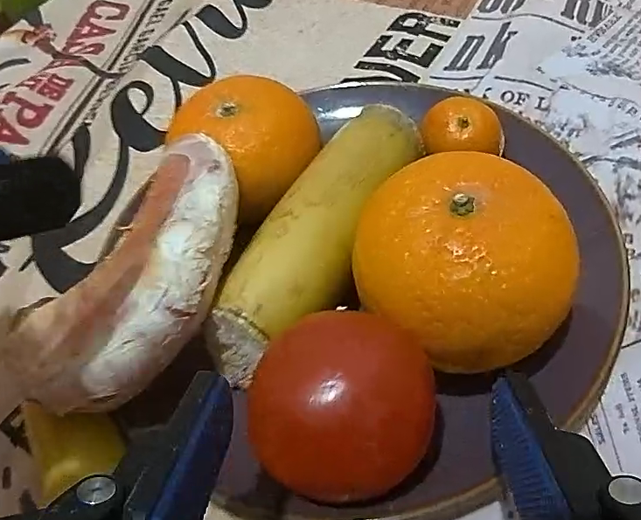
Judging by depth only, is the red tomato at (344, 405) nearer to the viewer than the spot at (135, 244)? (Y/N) Y
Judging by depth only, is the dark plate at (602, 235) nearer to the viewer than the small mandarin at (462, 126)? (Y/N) Y
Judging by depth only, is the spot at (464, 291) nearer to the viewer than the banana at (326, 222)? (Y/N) Y
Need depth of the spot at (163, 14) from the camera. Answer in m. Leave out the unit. 0.363
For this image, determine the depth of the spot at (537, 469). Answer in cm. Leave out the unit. 8.4
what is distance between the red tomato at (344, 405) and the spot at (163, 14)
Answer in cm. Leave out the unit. 35.0
